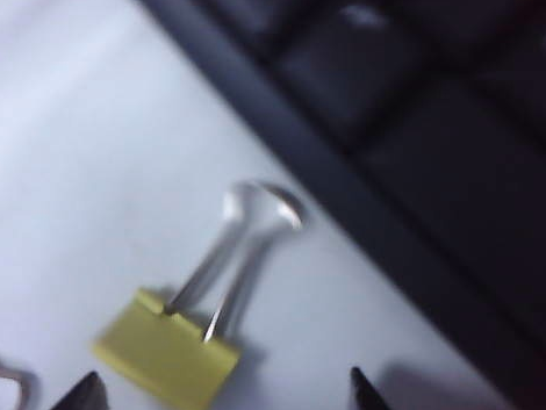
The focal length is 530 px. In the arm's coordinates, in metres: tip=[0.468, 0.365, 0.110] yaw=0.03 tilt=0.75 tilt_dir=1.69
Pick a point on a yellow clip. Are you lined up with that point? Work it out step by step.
Yellow clip: pixel (171, 353)
Spot straight below the gripper: (241, 364)
Offset right in the picture ≈ -0.014 m
Offset up in the picture ≈ 0.001 m
Picture right, in the arm's axes = (cos(yaw), sin(yaw)) = (cos(0.03), sin(0.03)) = (1.000, 0.030)
Picture up, in the arm's axes = (-sin(yaw), cos(yaw)) = (-0.030, 1.000)
Move = offset right × picture right + offset up × picture up = -0.014 × (1.000, 0.030) + 0.001 × (-0.030, 1.000) = (-0.014, 0.001) m
New position = tip + move = (0.468, 0.365) + (-0.014, 0.001) = (0.454, 0.366) m
Length of the move = √((-0.014)² + 0.001²) = 0.014 m
Lined up (within 0.02 m)? 0.014 < 0.02, so yes
